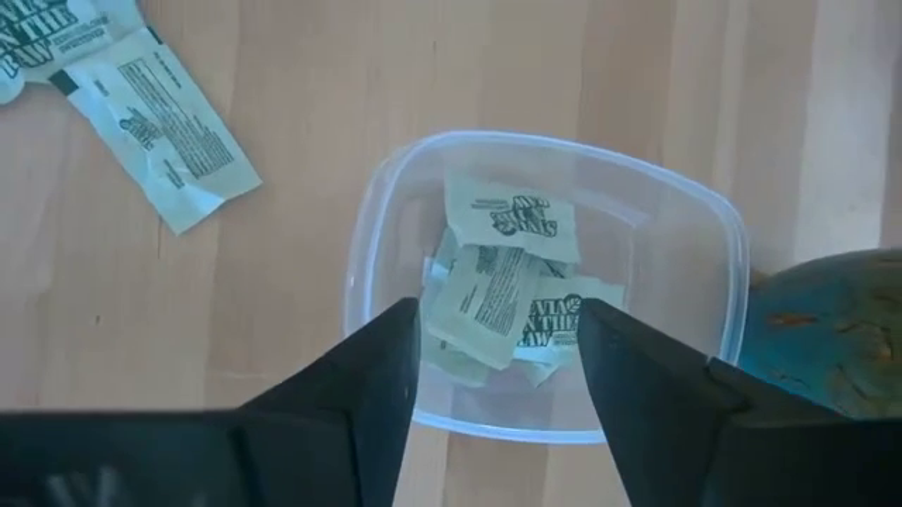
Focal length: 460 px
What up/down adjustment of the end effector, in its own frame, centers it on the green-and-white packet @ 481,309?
26 mm down.

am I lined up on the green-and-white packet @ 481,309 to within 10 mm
No.

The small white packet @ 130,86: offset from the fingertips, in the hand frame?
116 mm left / 54 mm up / 63 mm forward.

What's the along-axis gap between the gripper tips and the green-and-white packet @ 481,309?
About 60 mm.

